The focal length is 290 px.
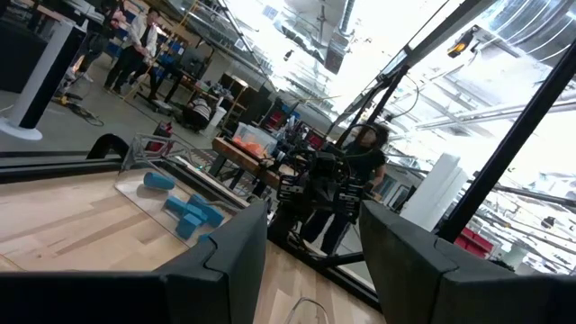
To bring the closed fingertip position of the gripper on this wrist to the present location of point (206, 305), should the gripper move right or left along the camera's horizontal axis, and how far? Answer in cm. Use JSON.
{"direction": "left", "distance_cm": 2.3}

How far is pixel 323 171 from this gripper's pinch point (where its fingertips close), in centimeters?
51.7

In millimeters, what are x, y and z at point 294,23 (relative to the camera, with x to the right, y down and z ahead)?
(81, -2360, 4867)

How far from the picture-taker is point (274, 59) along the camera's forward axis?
516.8 centimetres

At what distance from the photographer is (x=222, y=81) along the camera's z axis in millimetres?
5275

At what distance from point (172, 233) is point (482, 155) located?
4.985 meters

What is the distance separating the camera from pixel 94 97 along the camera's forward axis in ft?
13.421

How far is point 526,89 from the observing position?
3.286 m

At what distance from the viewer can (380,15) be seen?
3.660 m

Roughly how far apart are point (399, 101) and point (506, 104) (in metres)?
1.507

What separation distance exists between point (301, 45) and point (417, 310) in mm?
5325

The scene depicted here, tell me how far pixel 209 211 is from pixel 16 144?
2.286 meters

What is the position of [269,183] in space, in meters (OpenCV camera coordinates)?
(-0.126, 0.114, 1.810)

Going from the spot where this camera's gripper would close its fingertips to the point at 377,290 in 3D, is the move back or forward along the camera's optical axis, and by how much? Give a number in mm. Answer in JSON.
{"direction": "back", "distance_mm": 19}

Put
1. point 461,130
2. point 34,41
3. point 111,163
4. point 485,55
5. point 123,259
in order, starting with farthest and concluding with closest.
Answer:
1. point 461,130
2. point 485,55
3. point 34,41
4. point 111,163
5. point 123,259

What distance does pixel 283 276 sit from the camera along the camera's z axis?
2.023ft

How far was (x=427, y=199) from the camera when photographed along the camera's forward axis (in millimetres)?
4072

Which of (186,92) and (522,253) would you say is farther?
(186,92)

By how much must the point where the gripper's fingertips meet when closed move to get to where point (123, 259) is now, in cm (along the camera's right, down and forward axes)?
(-23.2, 10.8, 27.6)

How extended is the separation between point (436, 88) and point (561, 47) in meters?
2.168

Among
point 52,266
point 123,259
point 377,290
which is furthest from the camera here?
point 123,259

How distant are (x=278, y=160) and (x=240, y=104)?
3.520 m

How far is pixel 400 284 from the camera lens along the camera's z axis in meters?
0.077

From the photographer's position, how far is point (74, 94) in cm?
350.7

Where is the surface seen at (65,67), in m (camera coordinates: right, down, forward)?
(-1.752, -0.754, 2.247)

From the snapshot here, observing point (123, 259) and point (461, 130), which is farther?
point (461, 130)
